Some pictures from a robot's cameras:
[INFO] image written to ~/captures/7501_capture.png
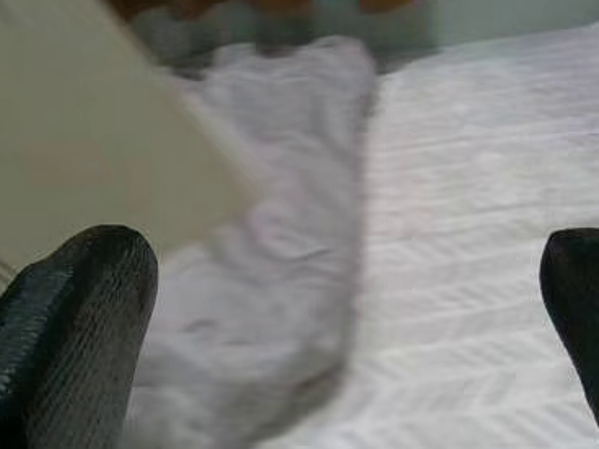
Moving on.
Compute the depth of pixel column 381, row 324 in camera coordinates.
0.531 meters
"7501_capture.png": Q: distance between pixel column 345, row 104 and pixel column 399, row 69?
0.182 meters
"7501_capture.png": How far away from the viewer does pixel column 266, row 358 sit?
0.447 meters
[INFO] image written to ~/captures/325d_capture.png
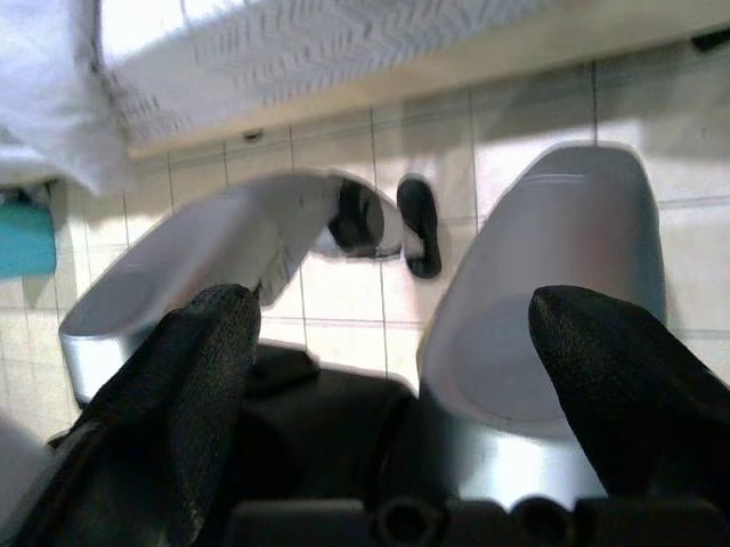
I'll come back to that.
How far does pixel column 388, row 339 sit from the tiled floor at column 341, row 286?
0.133 meters
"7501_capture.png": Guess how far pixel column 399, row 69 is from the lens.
0.973 meters
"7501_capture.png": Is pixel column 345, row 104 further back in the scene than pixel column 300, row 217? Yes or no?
yes
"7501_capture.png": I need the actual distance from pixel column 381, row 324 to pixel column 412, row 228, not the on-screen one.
0.137 meters
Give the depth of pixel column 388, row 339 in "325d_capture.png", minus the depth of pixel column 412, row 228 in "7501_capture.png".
0.204 meters
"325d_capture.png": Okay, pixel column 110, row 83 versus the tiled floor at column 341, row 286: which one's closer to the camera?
pixel column 110, row 83
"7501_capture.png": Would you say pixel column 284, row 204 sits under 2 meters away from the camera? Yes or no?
yes
